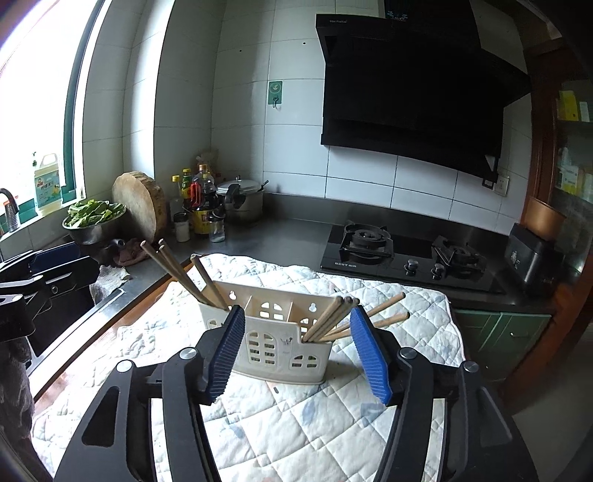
what is distance of the spot at pixel (425, 144) to the camera
I need it in cm.
Roughly 80 cm

the depth at the spot at pixel (181, 305)? I need it in cm.
Roughly 48 cm

Give the depth of the spot at pixel (162, 156) relative to the camera. I need it in cm.
Roughly 79 cm

What's the range from the camera to the spot at pixel (112, 304)? I need it in cm.
Roughly 46 cm

How far back from the lens is the spot at pixel (249, 295)? I need it in cm.
Roughly 33 cm

How far is the spot at pixel (251, 413) from me, looking through this camera? I need it in cm.
Roughly 27 cm

